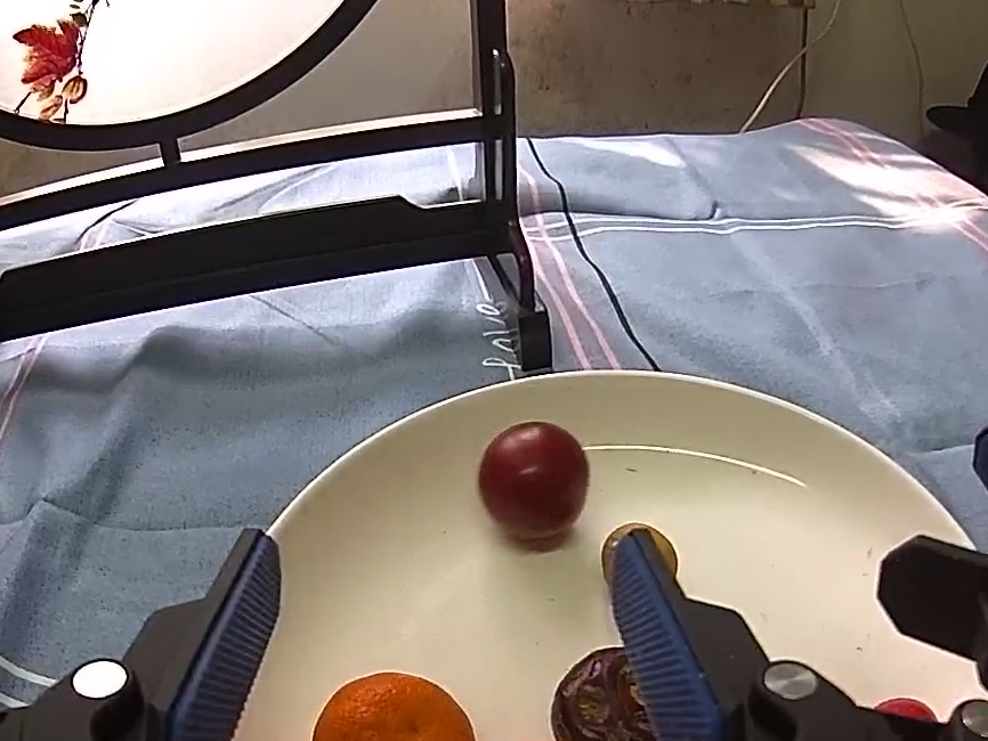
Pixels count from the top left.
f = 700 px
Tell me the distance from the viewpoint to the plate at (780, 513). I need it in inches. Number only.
9.6

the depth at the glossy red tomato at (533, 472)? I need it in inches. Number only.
9.2

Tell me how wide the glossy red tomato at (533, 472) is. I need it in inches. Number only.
1.5

